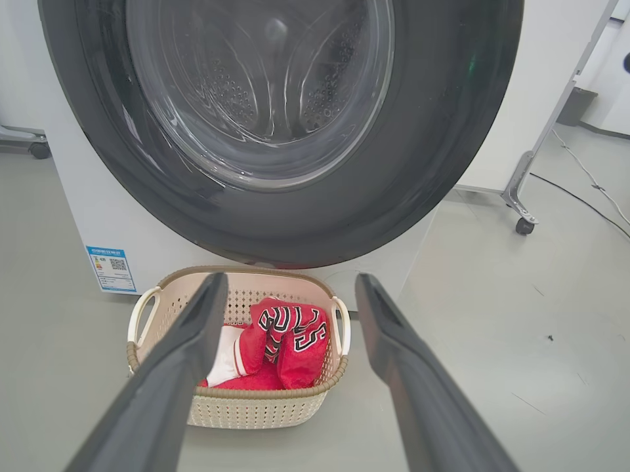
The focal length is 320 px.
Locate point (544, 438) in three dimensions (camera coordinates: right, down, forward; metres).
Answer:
(0.346, 0.306, 0.469)

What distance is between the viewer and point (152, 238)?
0.48 metres

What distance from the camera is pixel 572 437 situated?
477 mm

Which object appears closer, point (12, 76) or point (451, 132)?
point (451, 132)

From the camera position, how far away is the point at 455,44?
0.25 metres

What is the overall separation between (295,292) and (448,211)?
0.68m

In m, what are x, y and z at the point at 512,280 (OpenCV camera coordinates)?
(0.462, 0.106, 0.761)

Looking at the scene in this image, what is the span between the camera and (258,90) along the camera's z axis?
40.0 centimetres

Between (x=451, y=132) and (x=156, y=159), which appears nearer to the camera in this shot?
(x=451, y=132)

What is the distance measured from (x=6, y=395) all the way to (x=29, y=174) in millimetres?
721

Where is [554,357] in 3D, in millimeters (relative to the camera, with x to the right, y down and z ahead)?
(446, 226, 593)

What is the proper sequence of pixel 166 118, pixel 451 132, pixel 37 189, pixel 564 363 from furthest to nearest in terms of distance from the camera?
pixel 37 189
pixel 564 363
pixel 166 118
pixel 451 132

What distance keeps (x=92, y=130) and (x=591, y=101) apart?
316.9 cm

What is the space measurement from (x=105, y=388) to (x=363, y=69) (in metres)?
0.52

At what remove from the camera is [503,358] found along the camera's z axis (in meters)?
0.58

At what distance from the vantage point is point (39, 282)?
0.54 metres

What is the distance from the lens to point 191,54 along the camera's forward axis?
0.37m

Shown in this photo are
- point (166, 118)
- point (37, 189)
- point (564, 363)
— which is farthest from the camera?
point (37, 189)

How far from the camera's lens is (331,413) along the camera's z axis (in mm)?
445

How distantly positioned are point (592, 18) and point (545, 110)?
219mm

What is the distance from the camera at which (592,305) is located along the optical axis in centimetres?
72.9

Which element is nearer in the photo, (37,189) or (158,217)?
(158,217)

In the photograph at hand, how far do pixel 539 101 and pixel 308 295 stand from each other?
2.801 ft
